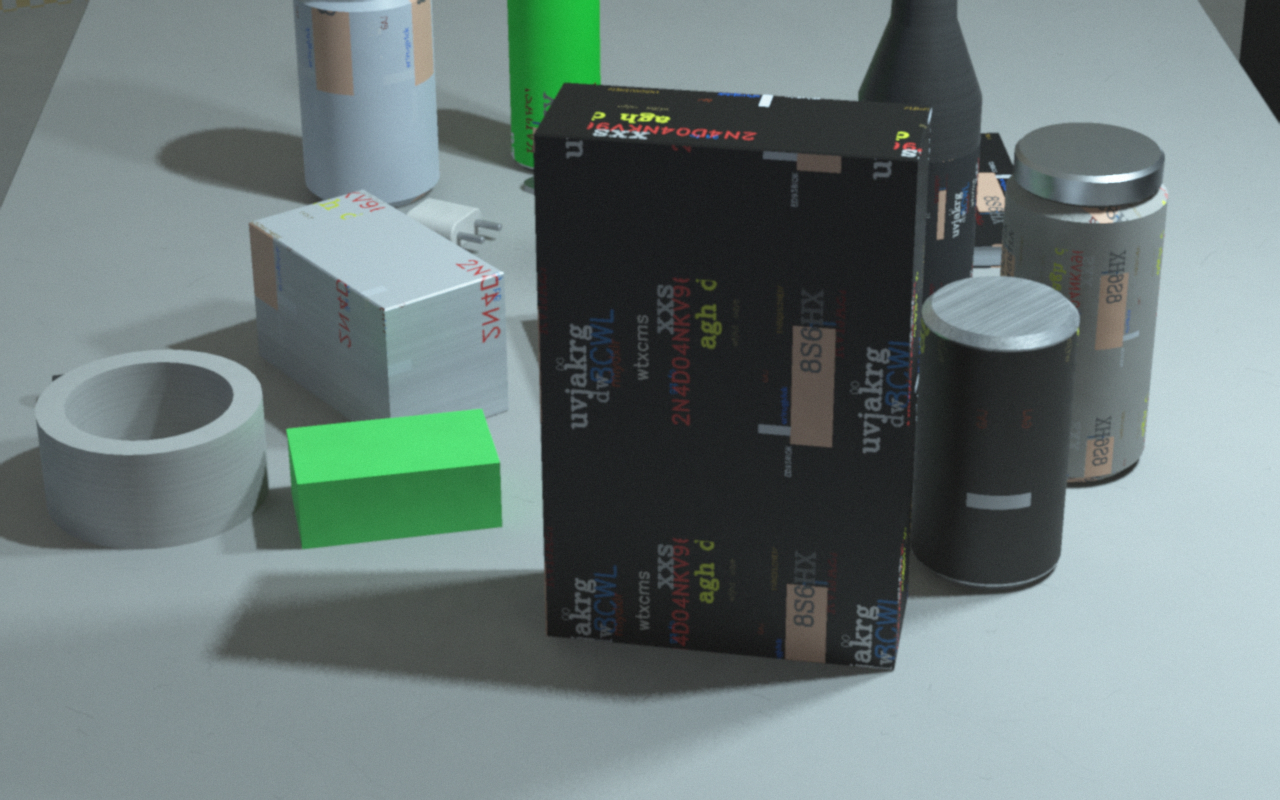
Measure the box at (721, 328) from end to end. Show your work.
Actual size: about 23.3 cm
Opposite edges: (706, 651), (733, 93)
Size in the image = sqrt((733 - 706)^2 + (651 - 93)^2) = 559 px
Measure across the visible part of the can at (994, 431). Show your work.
Actual size: about 13.4 cm
Opposite edges: (987, 588), (1002, 276)
Size in the image = sqrt((1002 - 987)^2 + (588 - 276)^2) = 312 px
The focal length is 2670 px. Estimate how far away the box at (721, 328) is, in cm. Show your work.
Depth = focal length * actual size / size in the image = 2670 * 23.3 / 559 = 111.3 cm
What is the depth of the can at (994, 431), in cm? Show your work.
Depth = focal length * actual size / size in the image = 2670 * 13.4 / 312 = 114.7 cm
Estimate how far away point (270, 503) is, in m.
1.220
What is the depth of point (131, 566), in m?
1.172
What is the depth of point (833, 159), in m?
0.996
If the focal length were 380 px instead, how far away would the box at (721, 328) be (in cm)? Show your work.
Depth = focal length * actual size / size in the image = 380 * 23.3 / 559 = 15.8 cm
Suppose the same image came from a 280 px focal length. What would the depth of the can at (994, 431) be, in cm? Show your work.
Depth = focal length * actual size / size in the image = 280 * 13.4 / 312 = 12.0 cm
